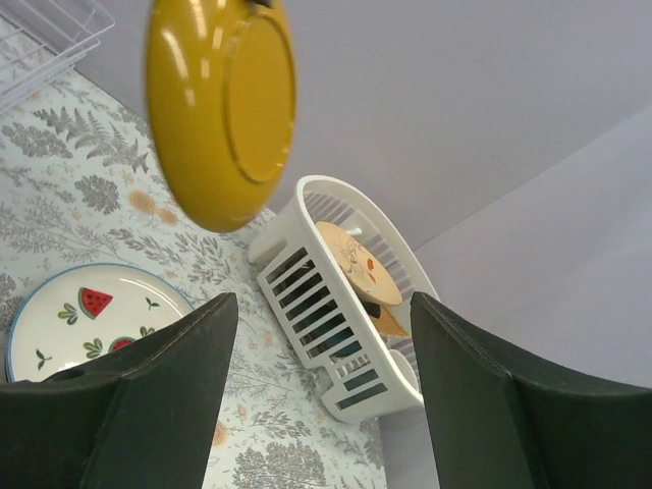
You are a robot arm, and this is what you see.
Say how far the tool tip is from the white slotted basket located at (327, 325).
Estimated at 44.3 cm.
